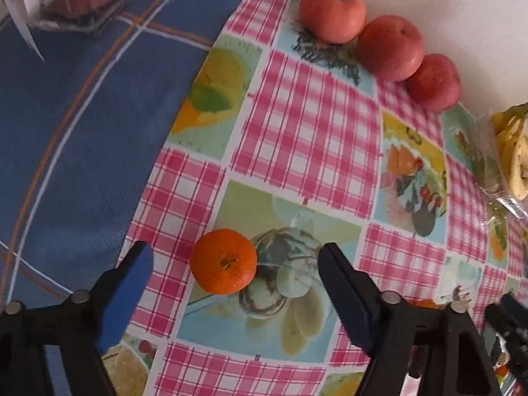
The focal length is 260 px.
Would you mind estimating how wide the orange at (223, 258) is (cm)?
3.8cm
